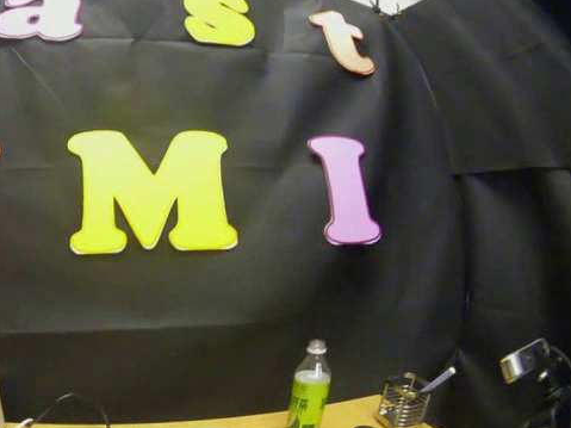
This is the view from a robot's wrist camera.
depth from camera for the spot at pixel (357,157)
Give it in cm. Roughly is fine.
98 cm
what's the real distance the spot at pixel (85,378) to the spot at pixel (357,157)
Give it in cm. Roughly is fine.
87 cm
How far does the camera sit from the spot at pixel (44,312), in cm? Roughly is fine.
60 cm
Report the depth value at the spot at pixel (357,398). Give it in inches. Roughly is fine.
31 in
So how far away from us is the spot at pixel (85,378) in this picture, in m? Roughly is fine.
0.61 m
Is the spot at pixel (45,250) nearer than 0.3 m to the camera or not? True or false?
false
